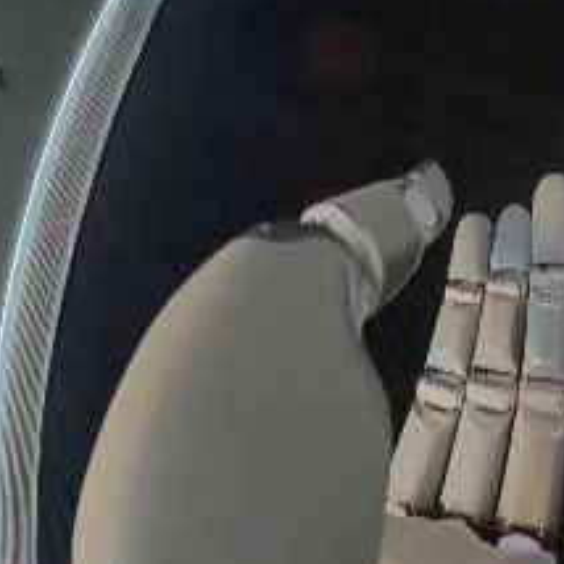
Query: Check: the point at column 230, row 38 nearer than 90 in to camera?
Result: Yes
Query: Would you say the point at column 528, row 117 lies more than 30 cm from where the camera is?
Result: Yes
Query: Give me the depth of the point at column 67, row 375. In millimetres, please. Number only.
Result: 1340
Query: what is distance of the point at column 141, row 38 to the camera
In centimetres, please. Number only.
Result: 160.2
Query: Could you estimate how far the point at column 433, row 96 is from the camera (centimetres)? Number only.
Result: 72.0
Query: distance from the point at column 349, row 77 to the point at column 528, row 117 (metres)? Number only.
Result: 0.450
